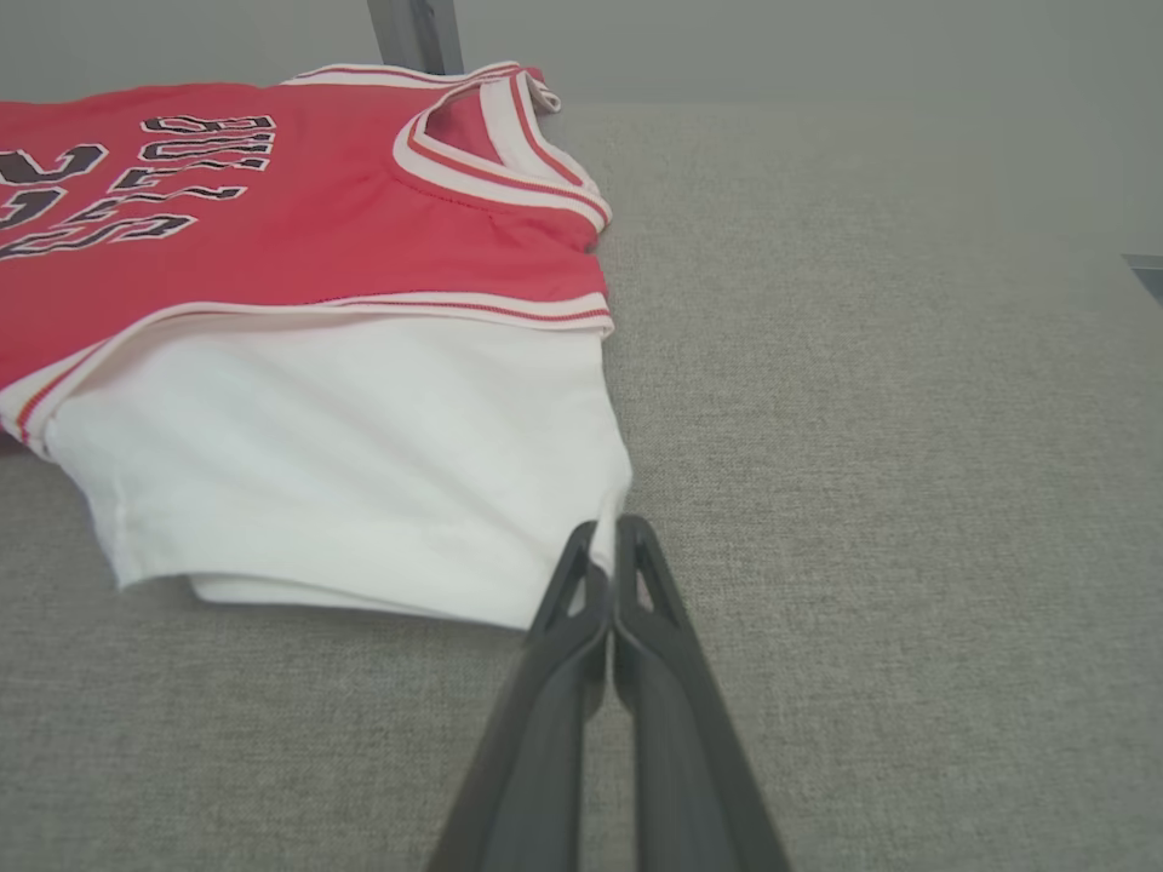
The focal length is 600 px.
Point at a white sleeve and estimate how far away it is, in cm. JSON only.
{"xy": [374, 472], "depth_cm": 13.2}
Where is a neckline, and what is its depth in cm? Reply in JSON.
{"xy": [508, 135], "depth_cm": 23.9}
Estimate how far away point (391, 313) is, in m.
0.158
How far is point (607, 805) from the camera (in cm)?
12.0
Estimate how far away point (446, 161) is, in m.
0.212
